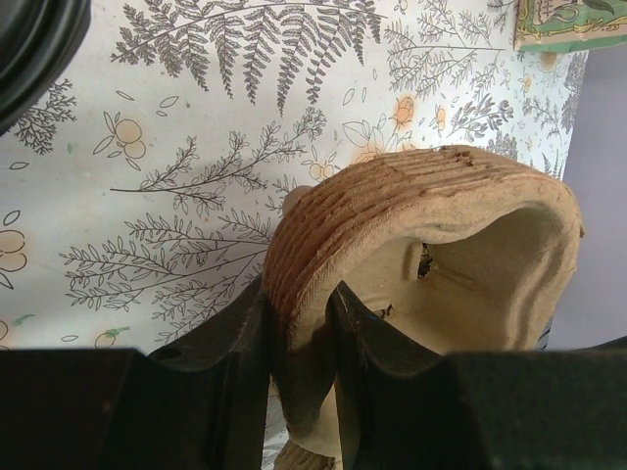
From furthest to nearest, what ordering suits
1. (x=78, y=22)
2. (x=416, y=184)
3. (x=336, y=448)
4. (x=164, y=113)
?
(x=164, y=113) → (x=336, y=448) → (x=416, y=184) → (x=78, y=22)

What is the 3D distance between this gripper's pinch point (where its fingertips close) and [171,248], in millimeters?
72

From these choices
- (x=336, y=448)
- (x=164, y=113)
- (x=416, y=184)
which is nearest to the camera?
(x=416, y=184)

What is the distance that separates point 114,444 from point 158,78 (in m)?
0.160

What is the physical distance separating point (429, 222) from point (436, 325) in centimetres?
8.5

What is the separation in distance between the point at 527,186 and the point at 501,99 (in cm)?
28.6

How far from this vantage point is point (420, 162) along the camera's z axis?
0.112 metres

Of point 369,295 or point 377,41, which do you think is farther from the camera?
point 377,41

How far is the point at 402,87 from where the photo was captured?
0.257 metres

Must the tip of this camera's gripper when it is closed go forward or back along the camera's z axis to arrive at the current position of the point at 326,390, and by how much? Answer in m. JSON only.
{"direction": "back", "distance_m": 0.026}

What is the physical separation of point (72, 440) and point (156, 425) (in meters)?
0.014

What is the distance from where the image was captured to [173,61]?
163 millimetres

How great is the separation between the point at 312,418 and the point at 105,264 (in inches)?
4.28

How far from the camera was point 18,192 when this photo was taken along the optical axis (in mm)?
140

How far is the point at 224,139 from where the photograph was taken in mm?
187

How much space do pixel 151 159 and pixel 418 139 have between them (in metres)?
0.193

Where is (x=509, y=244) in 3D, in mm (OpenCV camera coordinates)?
(73, 2, 136)

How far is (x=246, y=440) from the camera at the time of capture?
81 millimetres

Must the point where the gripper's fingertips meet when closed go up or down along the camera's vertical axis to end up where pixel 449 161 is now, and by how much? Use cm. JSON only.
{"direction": "up", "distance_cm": 4.1}

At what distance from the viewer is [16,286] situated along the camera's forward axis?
147 mm

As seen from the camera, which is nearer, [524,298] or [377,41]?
[524,298]

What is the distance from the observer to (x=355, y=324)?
0.094 meters

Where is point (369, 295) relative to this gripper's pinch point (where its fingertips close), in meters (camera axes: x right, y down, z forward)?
(0.029, 0.007, 0.018)

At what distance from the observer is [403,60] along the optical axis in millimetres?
252

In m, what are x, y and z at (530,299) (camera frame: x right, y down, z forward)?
(0.080, 0.022, 0.136)

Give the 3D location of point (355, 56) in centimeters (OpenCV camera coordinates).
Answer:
(2.9, -10.7, 22.5)
